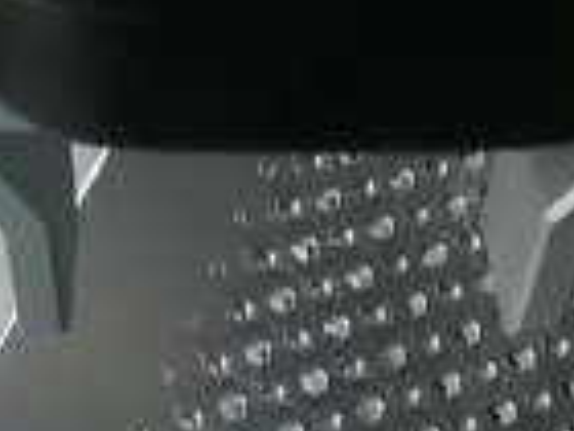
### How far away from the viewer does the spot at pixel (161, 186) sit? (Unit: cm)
I'd estimate 40.6 cm.

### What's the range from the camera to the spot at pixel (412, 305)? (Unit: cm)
41.7 cm from the camera.

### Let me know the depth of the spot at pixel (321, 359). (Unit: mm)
Roughly 398 mm.

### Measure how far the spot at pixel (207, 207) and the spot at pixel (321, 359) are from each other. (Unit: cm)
6.2 cm

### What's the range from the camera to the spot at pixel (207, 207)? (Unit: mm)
Close to 408 mm.

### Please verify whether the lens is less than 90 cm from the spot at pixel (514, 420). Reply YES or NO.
YES.

